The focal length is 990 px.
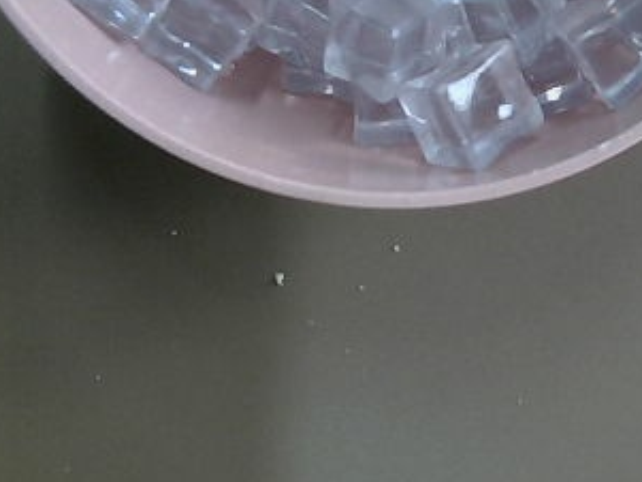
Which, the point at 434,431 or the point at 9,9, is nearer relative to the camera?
the point at 9,9

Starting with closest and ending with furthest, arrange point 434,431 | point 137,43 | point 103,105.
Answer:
1. point 103,105
2. point 137,43
3. point 434,431

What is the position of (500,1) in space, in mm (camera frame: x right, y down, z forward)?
(40, -54, 217)

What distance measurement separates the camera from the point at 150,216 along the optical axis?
0.314 meters

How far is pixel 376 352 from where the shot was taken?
0.311 meters

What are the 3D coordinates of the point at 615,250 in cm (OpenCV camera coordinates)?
(9.1, 0.3, 29.9)

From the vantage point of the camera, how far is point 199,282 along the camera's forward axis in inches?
12.40

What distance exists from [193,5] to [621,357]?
16.7cm

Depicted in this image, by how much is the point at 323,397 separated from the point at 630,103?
0.143 meters

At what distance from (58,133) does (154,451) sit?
10.4 cm

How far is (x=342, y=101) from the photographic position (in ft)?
0.843

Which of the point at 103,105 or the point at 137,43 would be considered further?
the point at 137,43

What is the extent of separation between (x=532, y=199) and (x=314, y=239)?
0.069m

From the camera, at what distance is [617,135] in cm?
20.3

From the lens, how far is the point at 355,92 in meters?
0.242

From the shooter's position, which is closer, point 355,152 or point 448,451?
point 355,152

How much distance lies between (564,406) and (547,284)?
39 mm

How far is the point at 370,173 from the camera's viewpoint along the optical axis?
22.8 cm

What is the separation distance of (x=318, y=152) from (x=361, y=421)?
0.105m

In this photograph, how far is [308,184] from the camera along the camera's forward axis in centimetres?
21.1

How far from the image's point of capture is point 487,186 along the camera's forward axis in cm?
20.7

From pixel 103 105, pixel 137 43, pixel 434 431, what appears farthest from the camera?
pixel 434 431

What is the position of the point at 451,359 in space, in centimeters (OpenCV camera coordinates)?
(4.1, 3.7, 30.9)
